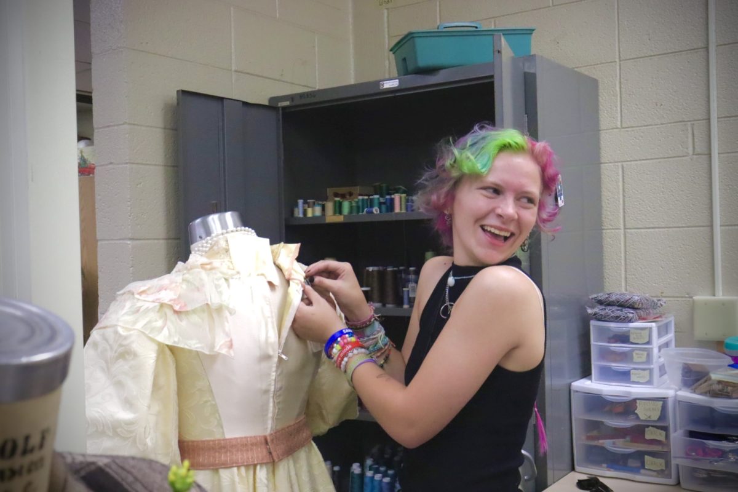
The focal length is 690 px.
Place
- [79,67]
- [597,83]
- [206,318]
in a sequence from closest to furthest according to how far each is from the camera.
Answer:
[206,318] → [597,83] → [79,67]

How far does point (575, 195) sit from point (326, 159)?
105 centimetres

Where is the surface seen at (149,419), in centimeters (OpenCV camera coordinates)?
(-40, 31, 125)

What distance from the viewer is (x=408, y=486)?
4.48 feet

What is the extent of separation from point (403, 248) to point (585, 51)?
104cm

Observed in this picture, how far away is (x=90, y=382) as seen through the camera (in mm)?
1281

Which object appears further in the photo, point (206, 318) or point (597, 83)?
point (597, 83)

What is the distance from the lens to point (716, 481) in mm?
2057

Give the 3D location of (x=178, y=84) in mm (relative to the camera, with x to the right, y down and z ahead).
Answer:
(-662, -562, 2414)

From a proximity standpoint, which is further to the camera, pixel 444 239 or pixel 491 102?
pixel 491 102

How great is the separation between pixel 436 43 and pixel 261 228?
906 millimetres

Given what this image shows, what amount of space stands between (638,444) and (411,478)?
3.87ft

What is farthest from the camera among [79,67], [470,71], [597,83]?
[79,67]

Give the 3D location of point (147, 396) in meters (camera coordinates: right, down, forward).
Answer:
(-0.40, 0.27, 1.25)

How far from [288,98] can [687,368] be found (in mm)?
1666

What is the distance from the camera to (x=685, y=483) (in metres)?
2.12

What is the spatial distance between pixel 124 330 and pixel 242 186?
1274 mm

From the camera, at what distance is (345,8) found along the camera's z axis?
3.19 metres

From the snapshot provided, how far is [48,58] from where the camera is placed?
0.56 meters

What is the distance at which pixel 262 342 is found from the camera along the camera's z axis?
138cm

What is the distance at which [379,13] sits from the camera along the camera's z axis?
124 inches

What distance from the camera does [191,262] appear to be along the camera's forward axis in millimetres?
1421

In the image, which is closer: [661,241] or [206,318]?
[206,318]
